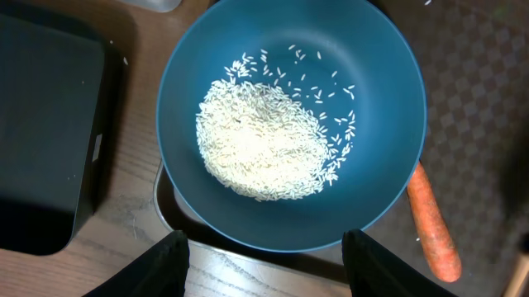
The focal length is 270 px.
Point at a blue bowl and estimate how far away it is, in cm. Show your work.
Position in the image: (342, 28)
Edge pixels: (157, 126), (425, 126)
Apparent size = 425 − 157 = 268 px
Real size ≈ 20.0 cm
Depth = focal length × real size ÷ apparent size = 270 × 20.0 ÷ 268 = 20.1 cm
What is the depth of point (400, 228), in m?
0.27
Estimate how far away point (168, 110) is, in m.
0.20
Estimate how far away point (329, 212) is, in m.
0.24
